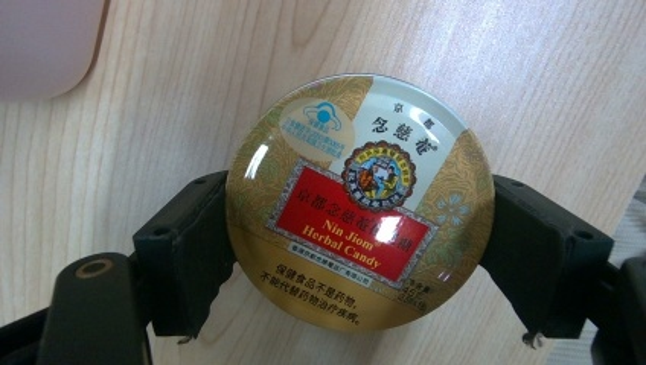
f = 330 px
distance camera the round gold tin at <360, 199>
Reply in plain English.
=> 82 millimeters.
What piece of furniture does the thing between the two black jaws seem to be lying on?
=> Table
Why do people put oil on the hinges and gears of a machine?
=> Oil reduces friction, so the parts move smoothly and wear out more slowly.
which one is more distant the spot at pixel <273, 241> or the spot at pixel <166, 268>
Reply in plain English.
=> The spot at pixel <273, 241> is further away.
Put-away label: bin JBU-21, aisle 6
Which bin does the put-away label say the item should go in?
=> Bin JBU-21
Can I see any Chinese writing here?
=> Yes, there are Chinese characters in view.
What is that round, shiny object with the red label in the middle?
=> A tin of herbal candy
